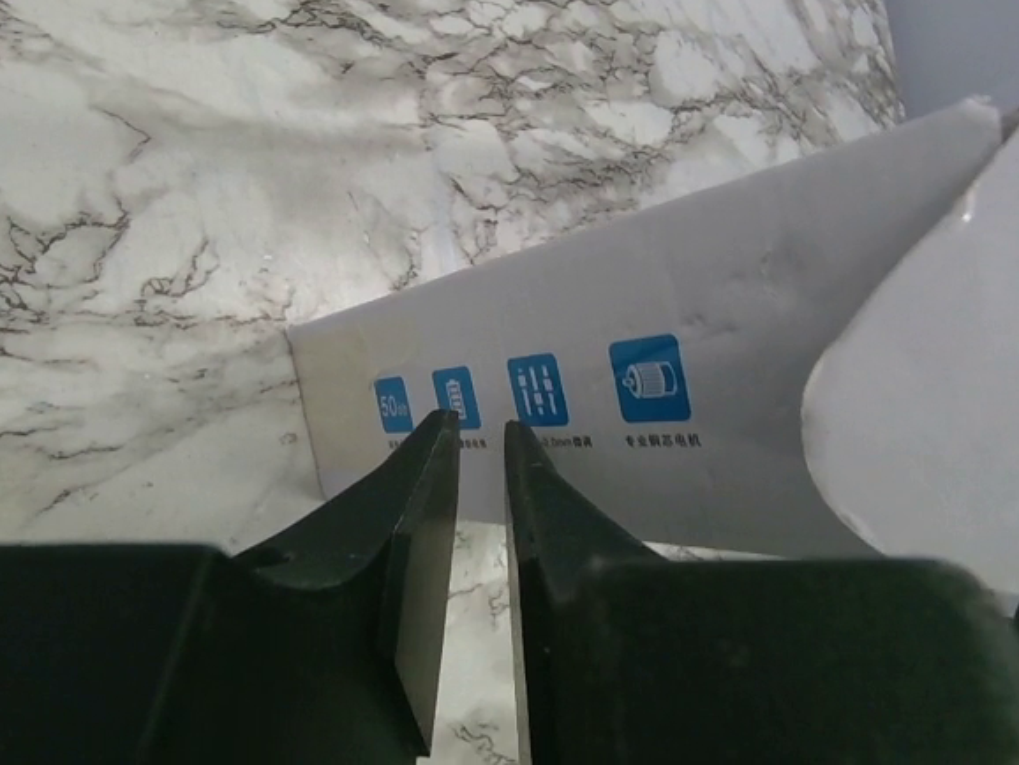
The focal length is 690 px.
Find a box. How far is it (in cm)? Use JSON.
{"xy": [654, 337], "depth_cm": 12.0}
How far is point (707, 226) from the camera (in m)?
0.108
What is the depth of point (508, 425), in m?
0.137
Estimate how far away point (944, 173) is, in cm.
8.2
